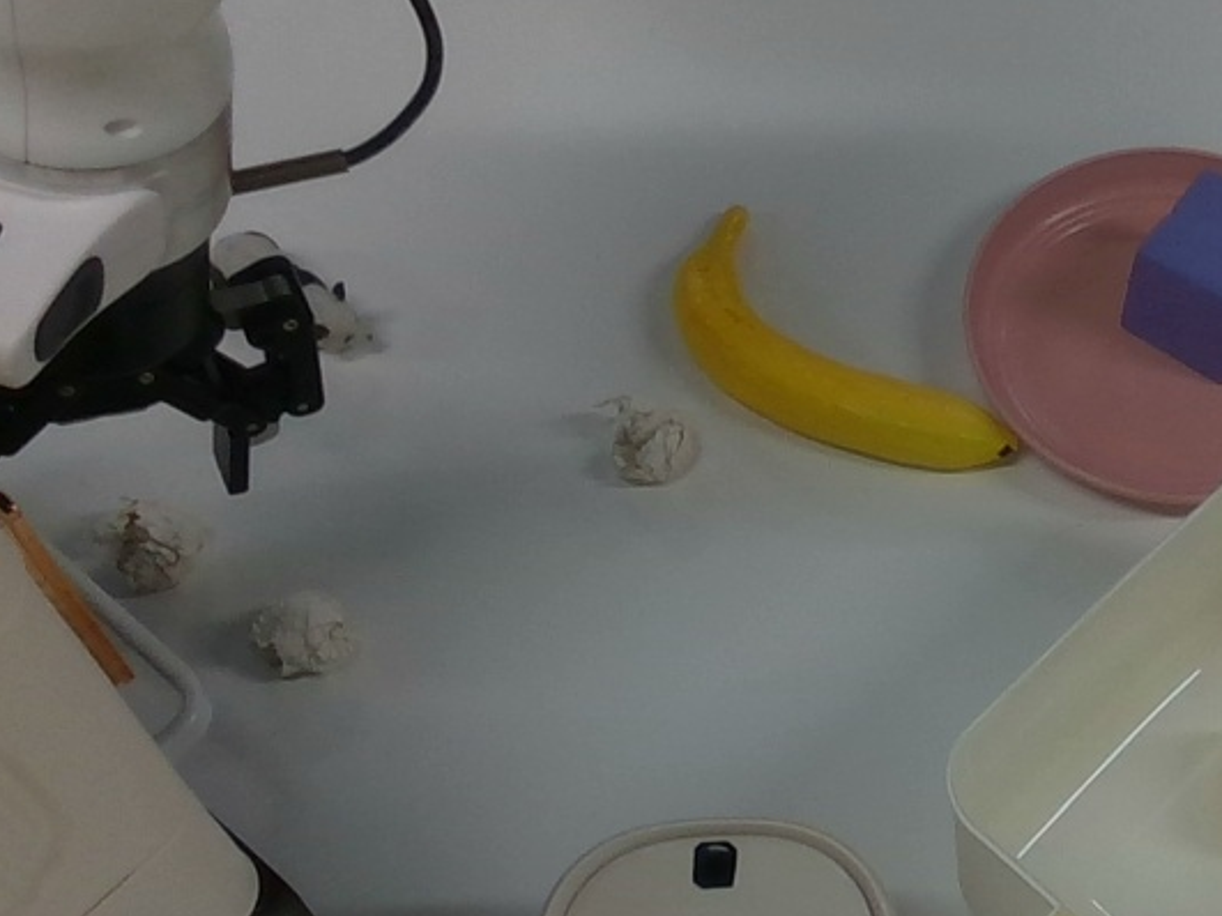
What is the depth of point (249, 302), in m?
0.703
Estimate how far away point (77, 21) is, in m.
0.520
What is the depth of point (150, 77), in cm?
55.2
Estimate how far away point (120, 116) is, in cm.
55.8
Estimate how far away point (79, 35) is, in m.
0.525
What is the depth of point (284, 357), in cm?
72.2
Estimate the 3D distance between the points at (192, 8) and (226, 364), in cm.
22.2
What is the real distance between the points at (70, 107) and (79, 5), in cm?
3.9
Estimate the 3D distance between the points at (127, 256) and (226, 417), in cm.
15.0
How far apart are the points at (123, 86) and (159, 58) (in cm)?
1.3
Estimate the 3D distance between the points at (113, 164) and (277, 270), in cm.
14.0
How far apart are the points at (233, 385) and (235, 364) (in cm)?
0.8
